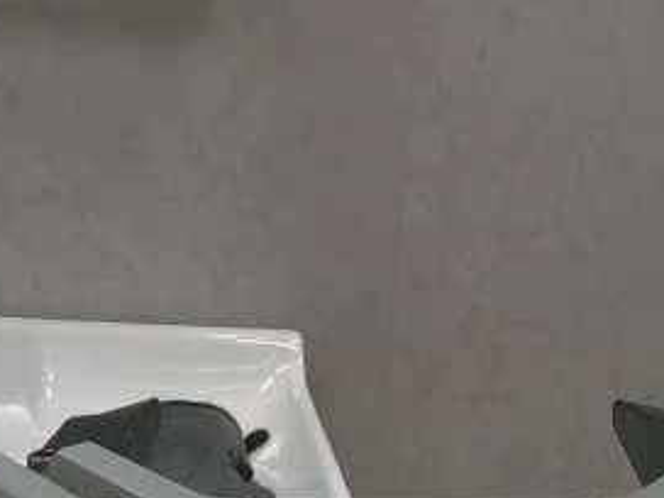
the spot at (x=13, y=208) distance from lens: 803 mm
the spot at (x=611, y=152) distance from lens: 892 mm
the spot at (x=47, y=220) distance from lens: 811 mm
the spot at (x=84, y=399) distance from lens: 789 mm
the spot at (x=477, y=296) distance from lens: 900 mm
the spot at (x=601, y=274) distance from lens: 918 mm
